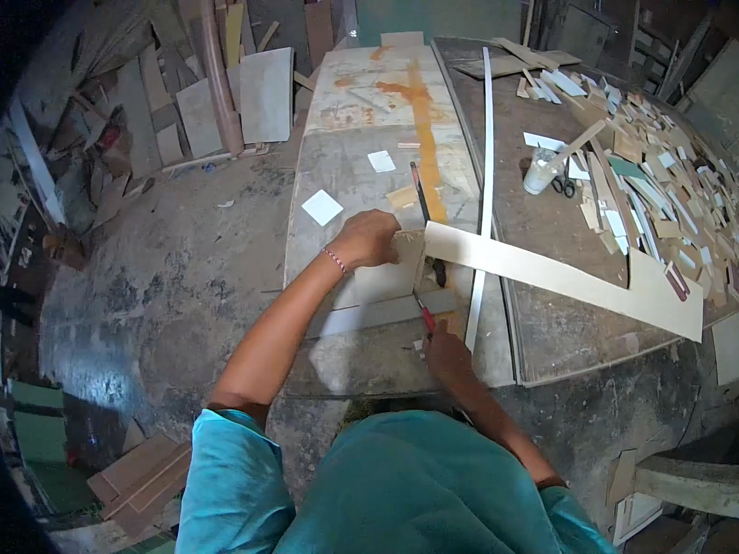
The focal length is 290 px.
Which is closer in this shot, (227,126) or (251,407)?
(251,407)

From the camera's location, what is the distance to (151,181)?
1.814m

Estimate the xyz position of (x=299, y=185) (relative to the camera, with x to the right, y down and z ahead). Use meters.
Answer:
(-0.171, -0.217, 0.641)

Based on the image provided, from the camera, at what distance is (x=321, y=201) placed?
595mm

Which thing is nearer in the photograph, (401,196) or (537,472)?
(537,472)

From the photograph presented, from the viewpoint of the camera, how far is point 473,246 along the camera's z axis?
487mm

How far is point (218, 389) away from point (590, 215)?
73.6cm

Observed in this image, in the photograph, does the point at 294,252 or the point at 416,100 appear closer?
the point at 294,252

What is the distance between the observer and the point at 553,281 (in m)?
0.453

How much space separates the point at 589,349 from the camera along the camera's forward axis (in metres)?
0.399

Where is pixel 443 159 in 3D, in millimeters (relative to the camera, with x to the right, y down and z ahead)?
(174, -289, 634)

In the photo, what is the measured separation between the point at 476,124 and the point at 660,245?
1.933ft

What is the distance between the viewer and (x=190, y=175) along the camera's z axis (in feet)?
5.695

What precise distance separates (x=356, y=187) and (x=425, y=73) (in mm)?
538

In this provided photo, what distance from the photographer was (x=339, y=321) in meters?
0.514

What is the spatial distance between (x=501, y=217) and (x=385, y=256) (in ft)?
0.980

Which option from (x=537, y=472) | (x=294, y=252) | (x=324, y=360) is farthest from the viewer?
(x=294, y=252)

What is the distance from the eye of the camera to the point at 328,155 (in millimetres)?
668

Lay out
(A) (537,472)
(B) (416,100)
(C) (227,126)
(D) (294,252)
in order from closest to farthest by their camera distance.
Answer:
(A) (537,472)
(D) (294,252)
(B) (416,100)
(C) (227,126)

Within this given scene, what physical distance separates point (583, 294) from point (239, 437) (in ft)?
1.929

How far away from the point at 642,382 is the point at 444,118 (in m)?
1.777

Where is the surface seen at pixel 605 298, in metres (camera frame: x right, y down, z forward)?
(0.470, 0.040, 0.424)

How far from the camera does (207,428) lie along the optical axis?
19.7 cm
